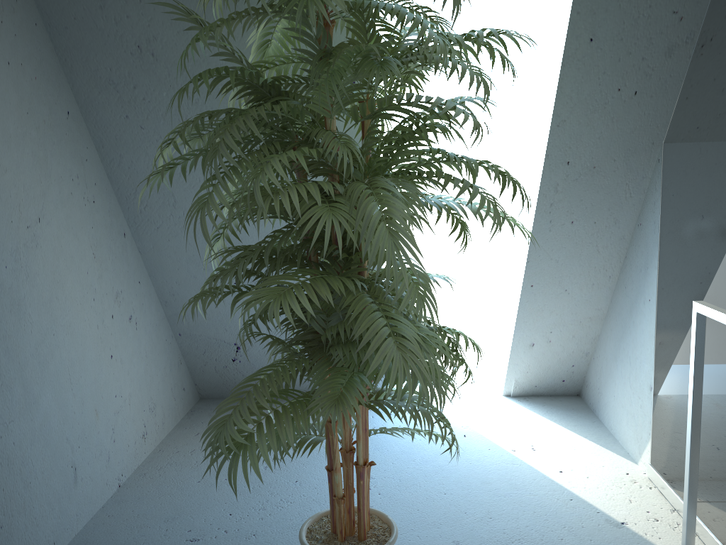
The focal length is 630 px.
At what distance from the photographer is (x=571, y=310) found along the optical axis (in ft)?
10.2

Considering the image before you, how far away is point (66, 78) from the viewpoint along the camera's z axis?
2.30 meters

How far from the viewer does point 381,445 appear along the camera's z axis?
9.88 ft

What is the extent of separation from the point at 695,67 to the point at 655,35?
6.9 inches

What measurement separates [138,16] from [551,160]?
5.27 feet

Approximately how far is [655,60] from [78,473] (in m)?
2.55

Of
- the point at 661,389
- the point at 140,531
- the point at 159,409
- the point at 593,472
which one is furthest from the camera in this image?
the point at 159,409

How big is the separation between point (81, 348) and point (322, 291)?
56.9 inches

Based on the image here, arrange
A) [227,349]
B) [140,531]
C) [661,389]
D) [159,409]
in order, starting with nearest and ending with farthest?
[140,531] < [661,389] < [159,409] < [227,349]

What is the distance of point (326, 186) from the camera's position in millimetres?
1357

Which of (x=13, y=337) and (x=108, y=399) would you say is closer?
(x=13, y=337)

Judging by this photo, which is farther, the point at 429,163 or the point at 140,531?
the point at 140,531

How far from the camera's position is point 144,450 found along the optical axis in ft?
9.60

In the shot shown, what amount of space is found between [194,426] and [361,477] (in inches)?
71.8

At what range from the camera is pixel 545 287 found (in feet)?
9.84

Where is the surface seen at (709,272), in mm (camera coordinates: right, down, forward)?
(1143, -1, 2075)

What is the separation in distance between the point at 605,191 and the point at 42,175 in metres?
2.14

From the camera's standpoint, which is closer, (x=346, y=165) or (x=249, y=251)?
(x=346, y=165)

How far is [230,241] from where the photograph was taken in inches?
73.4

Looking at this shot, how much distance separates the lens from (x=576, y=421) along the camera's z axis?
3.24 metres

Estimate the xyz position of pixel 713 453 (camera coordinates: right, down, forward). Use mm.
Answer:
(1154, 596, 2069)

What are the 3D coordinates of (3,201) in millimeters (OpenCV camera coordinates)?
(-1096, -215, 1920)

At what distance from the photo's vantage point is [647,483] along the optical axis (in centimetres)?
257
